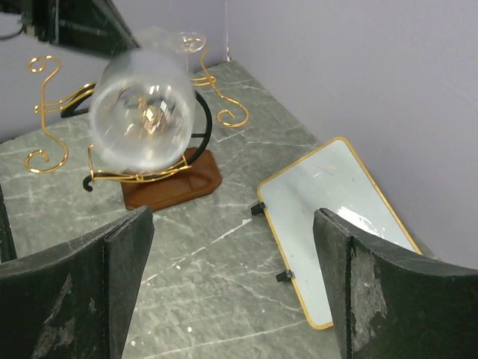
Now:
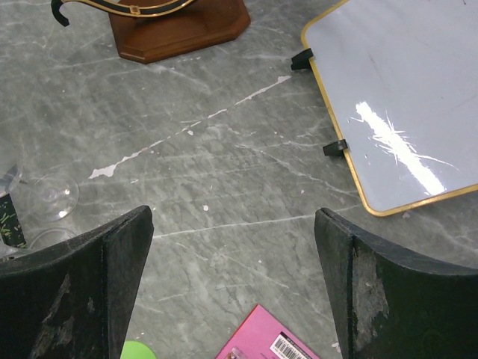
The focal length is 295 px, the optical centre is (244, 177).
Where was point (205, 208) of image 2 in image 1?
[189, 329]
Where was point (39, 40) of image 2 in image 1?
[67, 198]
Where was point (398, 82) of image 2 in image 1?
hidden
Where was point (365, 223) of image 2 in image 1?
[312, 334]
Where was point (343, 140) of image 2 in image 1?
[290, 270]
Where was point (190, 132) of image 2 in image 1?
[178, 267]
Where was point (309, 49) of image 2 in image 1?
[263, 202]
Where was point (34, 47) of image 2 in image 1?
[63, 203]
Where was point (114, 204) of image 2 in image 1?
hidden
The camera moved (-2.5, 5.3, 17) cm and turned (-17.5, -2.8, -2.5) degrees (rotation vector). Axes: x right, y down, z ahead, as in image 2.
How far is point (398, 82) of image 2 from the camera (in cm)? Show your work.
In image 1: hidden, so can't triangulate
Estimated depth: about 36.1 cm
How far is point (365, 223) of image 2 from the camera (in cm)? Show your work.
In image 1: (312, 334)
Lens distortion: small
Without the rotation = (312, 334) rotated by (17.5, 2.8, 2.5) degrees = (315, 236)
Shift in x = 315 - 365 = -50 px
Pixels from centre = 315 - 244 = 71 px
Depth = (focal length * move right - pixels from centre * move ahead) / shift = (295 * (-2.5) - 71 * 17) / (-50) = (-737.5 - 1207) / (-50) = -1944.5 / (-50) = 38.9 cm
